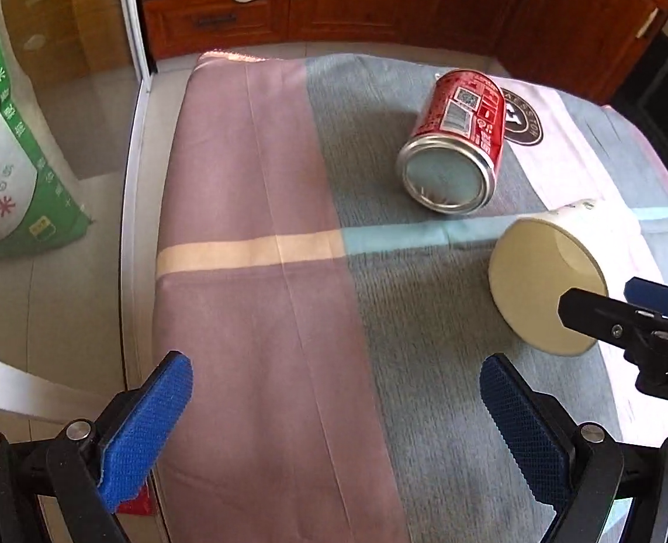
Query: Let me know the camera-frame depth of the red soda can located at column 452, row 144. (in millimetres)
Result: 163 millimetres
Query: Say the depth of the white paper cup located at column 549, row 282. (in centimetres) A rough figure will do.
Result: 15 centimetres
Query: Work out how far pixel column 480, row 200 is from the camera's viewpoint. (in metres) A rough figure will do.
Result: 0.18 metres
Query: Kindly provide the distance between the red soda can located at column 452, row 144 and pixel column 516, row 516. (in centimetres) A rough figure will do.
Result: 19 centimetres
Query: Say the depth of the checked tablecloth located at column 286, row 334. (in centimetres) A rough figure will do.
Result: 16 centimetres
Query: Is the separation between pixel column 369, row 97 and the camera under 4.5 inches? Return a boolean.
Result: false
